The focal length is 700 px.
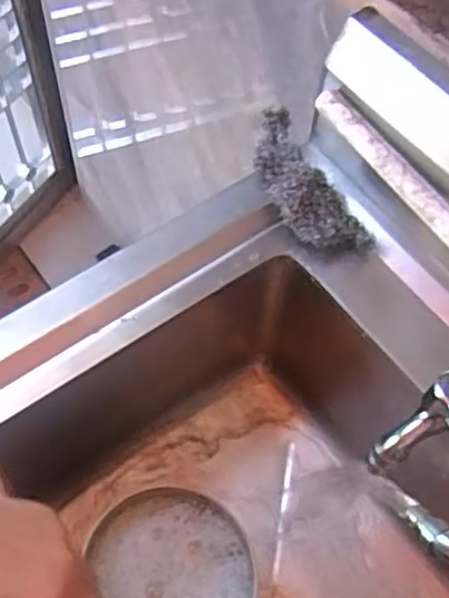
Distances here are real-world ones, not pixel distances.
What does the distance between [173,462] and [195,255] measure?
0.826ft

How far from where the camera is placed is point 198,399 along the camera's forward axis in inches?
29.04

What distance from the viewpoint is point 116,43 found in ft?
4.23

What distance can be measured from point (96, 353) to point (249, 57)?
34.4cm

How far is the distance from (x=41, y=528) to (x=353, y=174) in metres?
0.38

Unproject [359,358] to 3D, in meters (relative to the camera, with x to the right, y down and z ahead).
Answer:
(0.139, 0.062, 0.757)

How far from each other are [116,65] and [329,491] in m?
1.01

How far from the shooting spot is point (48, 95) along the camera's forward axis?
134.0cm

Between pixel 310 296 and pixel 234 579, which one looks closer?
pixel 234 579

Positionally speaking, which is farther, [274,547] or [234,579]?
[274,547]

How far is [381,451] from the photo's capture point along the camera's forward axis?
482mm

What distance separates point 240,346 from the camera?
28.98 inches

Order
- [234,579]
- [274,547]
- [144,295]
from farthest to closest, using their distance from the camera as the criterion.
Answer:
[274,547] > [234,579] > [144,295]

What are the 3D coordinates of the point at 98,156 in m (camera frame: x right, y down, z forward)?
(-0.273, -0.307, 1.479)

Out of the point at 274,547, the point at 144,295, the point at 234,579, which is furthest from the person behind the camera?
the point at 274,547

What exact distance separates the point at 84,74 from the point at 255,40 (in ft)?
2.44

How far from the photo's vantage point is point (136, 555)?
2.041 ft

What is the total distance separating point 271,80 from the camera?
69.4 centimetres

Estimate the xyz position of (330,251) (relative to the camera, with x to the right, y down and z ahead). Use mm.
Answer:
(86, -40, 592)

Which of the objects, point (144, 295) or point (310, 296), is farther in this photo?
point (310, 296)

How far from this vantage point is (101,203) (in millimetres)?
1495

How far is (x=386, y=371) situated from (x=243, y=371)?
14.8 cm

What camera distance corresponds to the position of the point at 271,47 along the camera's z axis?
2.175 feet
